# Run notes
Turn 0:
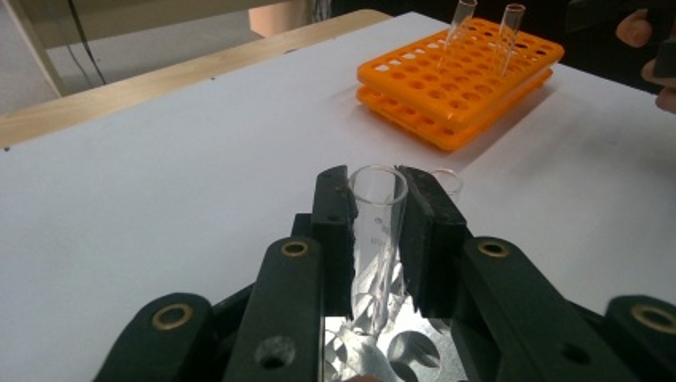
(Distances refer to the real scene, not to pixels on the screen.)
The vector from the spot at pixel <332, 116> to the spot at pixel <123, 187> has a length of 20 cm.
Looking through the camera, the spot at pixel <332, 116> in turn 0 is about 36 cm away.
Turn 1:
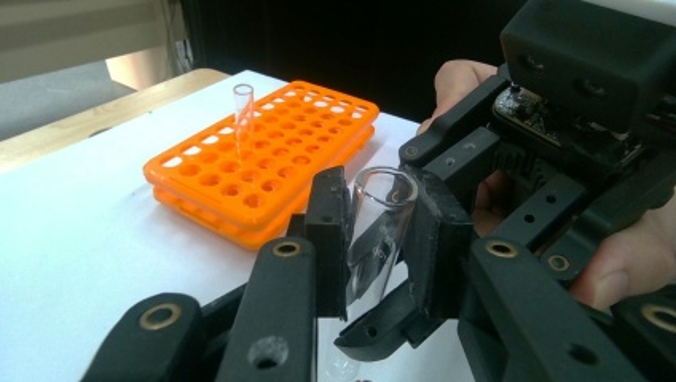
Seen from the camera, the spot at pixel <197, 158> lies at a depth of 30 cm.
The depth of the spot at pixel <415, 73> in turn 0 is 34 cm.
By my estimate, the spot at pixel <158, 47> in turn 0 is 198 cm from the camera.
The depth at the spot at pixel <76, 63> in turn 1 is 139 cm.
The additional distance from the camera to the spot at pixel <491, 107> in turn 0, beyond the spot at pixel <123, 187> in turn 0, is 5 cm.
